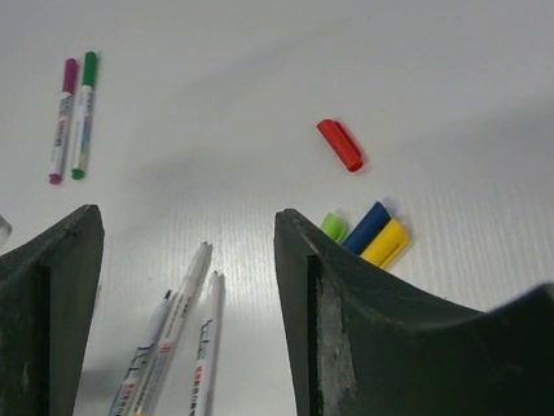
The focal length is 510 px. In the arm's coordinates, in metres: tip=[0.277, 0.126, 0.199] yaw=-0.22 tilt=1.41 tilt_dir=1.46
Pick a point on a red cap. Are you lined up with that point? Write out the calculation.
Red cap: pixel (341, 144)
Where the gripper would land if it went straight down: (379, 318)
Error right in the picture ~ -0.006 m
Error up in the picture ~ 0.110 m
Picture right, in the arm's axes = (cos(yaw), sin(yaw)) = (cos(-0.22), sin(-0.22)) = (0.976, -0.218)
Picture up, in the arm's axes = (-sin(yaw), cos(yaw)) = (0.218, 0.976)
Move = error right * picture right + error up * picture up = -0.006 * (0.976, -0.218) + 0.110 * (0.218, 0.976) = (0.018, 0.109) m
Goal = tip + move = (0.277, 0.126) + (0.018, 0.109) = (0.295, 0.235) m
Distance to move = sqrt(0.018**2 + 0.109**2) = 0.110 m
Lined up (within 0.02 m)? 0.110 >= 0.02, so no
